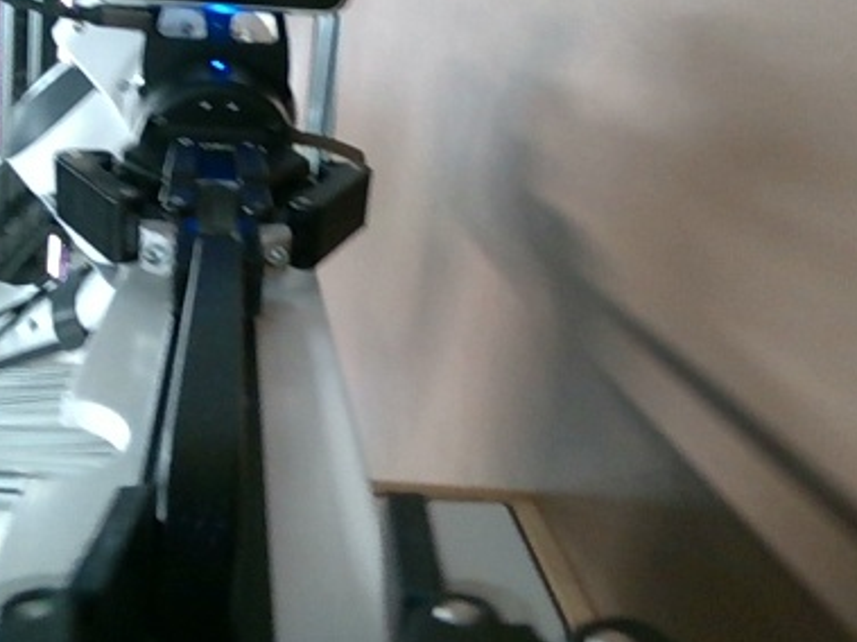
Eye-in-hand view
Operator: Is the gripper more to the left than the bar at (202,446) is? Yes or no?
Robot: No.
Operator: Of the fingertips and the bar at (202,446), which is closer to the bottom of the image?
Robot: The fingertips.
